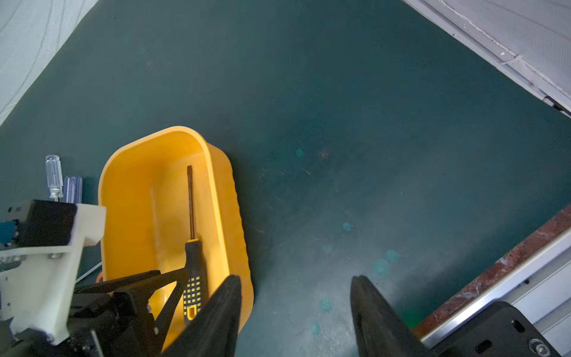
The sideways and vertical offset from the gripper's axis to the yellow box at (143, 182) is 22.5 centimetres to the left and 5.7 centimetres down.
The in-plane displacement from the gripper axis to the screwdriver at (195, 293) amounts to 12.5 centimetres to the left and 15.6 centimetres down.
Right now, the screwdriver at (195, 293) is 22.6 centimetres from the gripper tips.
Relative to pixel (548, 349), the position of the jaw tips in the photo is higher.
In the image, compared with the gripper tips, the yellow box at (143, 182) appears higher.
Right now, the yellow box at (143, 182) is 31.0 centimetres from the gripper tips.
